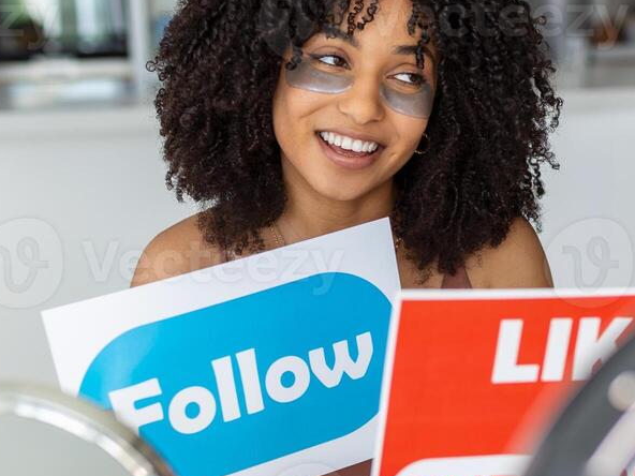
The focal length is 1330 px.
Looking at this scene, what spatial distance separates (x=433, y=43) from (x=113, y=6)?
398 cm

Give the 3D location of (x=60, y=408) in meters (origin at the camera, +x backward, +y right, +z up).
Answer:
(-0.54, -0.10, -0.07)

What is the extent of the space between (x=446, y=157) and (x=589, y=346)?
2.17 feet

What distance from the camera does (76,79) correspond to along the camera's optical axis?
16.9 feet

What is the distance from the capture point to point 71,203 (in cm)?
304

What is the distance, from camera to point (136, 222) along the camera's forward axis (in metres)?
3.04

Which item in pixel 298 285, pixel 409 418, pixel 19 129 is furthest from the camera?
pixel 19 129

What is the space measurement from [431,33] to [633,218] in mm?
1829

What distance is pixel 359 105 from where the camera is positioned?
4.38ft

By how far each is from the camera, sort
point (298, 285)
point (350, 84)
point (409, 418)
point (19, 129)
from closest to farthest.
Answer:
point (409, 418) < point (298, 285) < point (350, 84) < point (19, 129)

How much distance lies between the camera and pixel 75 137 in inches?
119

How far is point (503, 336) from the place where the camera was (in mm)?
852

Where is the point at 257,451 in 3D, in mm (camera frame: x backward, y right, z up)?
(-1046, -47, -169)

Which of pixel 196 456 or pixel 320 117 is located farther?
pixel 320 117

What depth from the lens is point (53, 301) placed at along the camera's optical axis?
3.08 metres

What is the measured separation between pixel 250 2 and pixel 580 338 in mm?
713

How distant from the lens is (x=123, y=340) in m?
1.00

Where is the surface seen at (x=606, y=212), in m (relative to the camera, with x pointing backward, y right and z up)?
(-3.07, 0.67, 0.06)

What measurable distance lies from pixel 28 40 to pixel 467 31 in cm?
402

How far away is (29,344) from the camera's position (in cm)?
319

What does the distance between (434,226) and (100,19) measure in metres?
3.94

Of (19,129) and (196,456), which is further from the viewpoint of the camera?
(19,129)

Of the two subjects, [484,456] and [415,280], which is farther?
[415,280]
